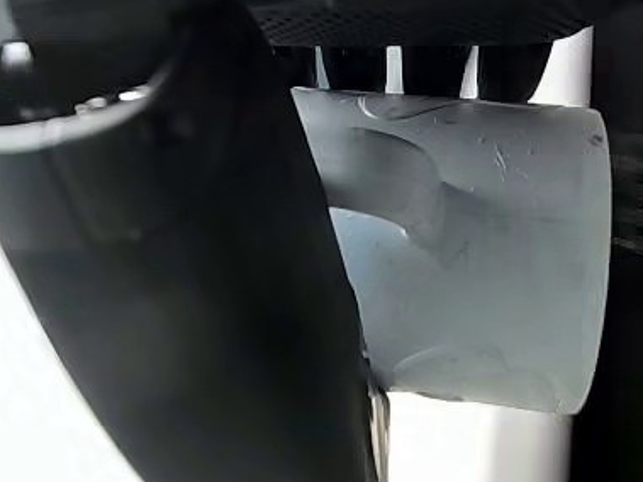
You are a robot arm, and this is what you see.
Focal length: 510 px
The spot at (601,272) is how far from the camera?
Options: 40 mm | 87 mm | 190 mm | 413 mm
87 mm
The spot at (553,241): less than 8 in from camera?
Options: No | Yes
Yes
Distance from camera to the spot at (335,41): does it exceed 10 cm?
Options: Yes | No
No
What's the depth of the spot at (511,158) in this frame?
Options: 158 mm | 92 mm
92 mm
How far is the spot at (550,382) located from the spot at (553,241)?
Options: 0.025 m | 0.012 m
0.025 m
